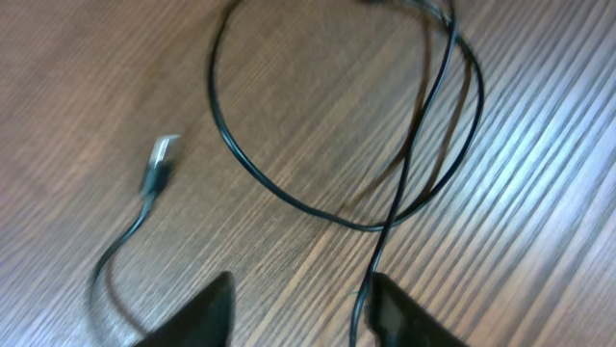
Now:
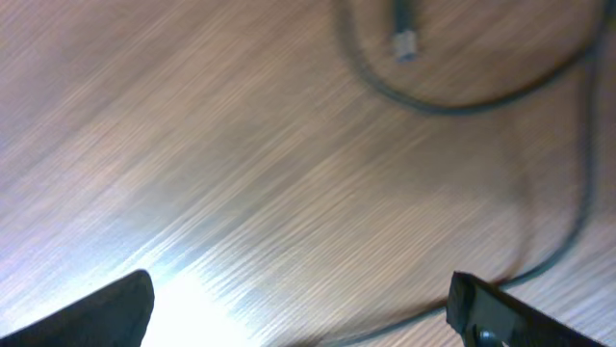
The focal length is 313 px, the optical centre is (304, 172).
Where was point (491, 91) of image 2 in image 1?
out of view
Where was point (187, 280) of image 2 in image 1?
out of view
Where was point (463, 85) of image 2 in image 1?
out of view
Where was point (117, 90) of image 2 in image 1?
out of view
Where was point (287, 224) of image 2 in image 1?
out of view
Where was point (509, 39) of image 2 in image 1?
out of view
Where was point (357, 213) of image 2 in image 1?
out of view
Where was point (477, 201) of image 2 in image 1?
out of view
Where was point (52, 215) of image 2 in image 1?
out of view
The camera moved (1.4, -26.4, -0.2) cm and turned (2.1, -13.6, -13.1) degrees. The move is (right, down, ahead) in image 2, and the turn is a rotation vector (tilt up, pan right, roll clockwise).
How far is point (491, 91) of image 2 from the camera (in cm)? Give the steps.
In image 1: out of view, so can't triangulate
Depth ≈ 17.1 cm
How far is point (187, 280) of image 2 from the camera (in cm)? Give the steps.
In image 1: out of view, so can't triangulate
Depth ≈ 18.7 cm
